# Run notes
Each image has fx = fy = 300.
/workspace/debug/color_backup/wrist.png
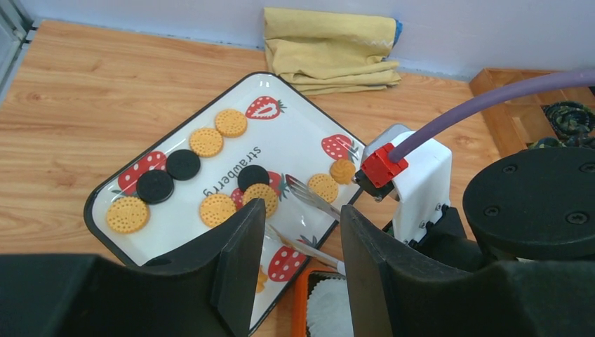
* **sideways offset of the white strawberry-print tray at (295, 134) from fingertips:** Left by 0.7 inches.
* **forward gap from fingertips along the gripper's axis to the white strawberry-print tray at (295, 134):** 11.0 inches.
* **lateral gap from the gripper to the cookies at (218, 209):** Left by 4.5 inches.
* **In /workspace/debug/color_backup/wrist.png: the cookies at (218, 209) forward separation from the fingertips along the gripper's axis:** 5.4 inches.
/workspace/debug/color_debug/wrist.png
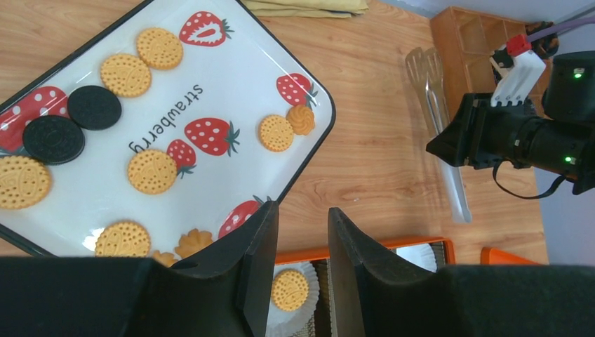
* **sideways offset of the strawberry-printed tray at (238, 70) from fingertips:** Left by 3.4 inches.
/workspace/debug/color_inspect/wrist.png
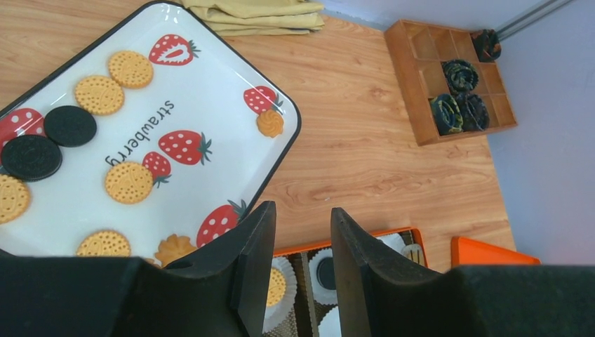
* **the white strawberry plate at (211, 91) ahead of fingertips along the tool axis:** 10.8 inches.
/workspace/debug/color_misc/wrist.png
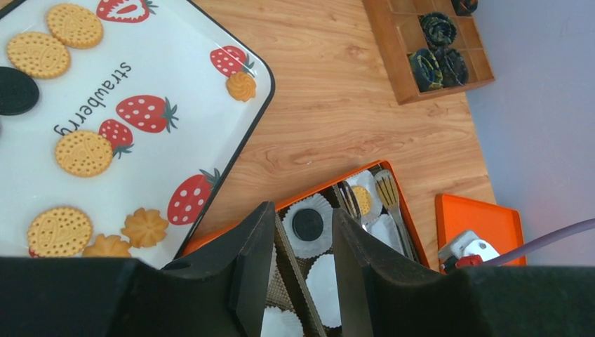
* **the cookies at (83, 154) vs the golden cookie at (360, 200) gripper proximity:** The cookies.
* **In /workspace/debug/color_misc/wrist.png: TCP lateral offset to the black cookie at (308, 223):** Right by 0.2 inches.
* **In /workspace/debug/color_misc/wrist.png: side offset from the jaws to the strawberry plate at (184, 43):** Left by 6.3 inches.
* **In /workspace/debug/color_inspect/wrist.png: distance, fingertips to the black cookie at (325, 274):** 12.3 inches.
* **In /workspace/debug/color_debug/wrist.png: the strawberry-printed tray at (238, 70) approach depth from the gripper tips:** 10.6 inches.
